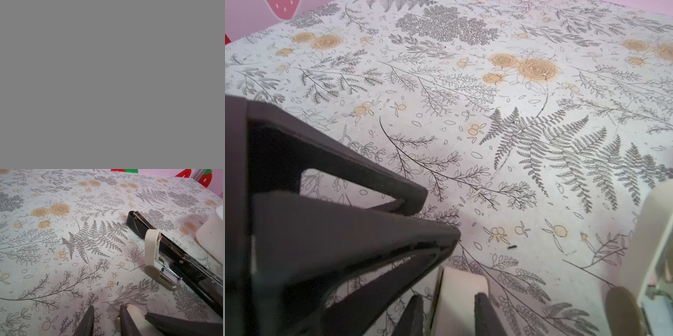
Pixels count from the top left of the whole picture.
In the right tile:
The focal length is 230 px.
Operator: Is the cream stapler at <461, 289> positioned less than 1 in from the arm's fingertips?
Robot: yes
